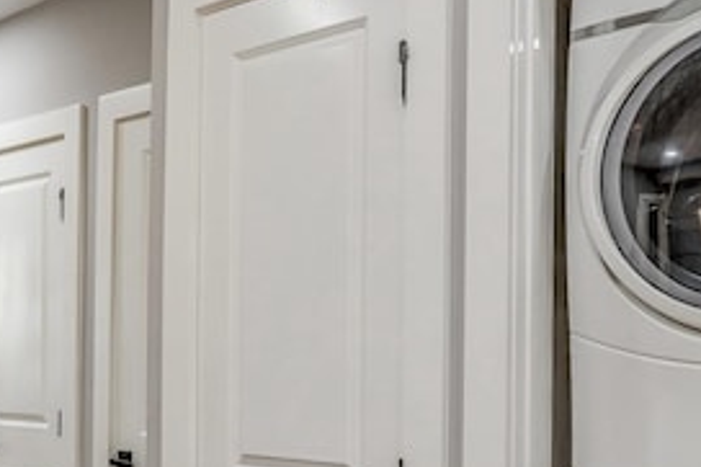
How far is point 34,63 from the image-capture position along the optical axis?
12.2 feet

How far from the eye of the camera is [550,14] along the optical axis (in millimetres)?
1594

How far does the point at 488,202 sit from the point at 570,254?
175mm

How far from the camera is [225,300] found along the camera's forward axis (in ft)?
6.61

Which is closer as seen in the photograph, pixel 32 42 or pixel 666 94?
pixel 666 94

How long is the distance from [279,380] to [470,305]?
518mm

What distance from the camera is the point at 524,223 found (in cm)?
151

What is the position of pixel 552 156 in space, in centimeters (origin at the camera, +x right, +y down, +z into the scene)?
(36, -14, 156)

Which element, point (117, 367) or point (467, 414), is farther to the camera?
point (117, 367)

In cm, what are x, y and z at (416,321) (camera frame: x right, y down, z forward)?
(12, 16, 162)

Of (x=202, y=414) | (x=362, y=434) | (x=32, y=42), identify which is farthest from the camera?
(x=32, y=42)

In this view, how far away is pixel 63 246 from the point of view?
3.45 m

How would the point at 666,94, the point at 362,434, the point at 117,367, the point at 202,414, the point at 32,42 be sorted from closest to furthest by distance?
the point at 666,94 → the point at 362,434 → the point at 202,414 → the point at 117,367 → the point at 32,42

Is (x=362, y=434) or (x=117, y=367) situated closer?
(x=362, y=434)

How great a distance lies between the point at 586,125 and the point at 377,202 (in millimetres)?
449

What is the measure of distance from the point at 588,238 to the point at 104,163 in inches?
88.0

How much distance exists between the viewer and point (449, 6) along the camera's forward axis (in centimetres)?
166

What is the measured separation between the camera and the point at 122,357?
3.16m

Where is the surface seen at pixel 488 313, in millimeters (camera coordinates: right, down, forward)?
(240, 138, 1510)

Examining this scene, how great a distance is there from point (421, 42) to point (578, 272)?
0.53 meters

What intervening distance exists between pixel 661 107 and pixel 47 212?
2.68m

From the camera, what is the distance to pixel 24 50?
12.3 feet
